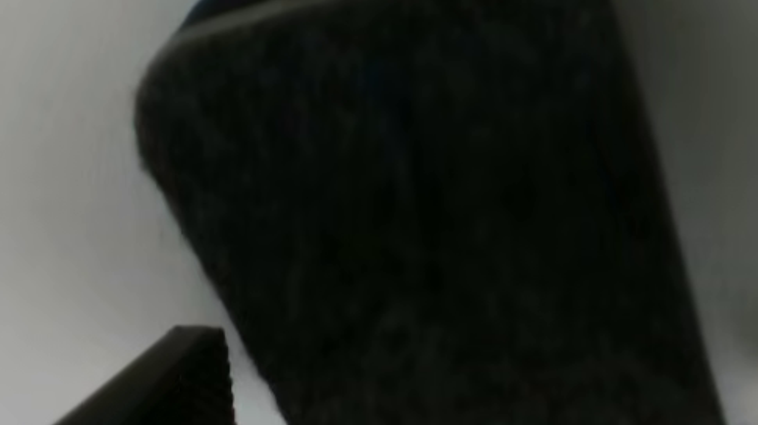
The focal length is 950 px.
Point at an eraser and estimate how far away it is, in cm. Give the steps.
Pixel: (435, 233)
Endpoints: (218, 292), (663, 180)
Size in pixels = √((663 - 218)² + (292 - 180)²) = 459 px
Actual size ≈ 4.6 cm
Depth = focal length · actual size / size in pixels = 950 · 4.6 / 459 = 9.5 cm
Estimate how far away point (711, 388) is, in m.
0.11
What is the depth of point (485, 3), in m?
0.09
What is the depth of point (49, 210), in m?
0.11
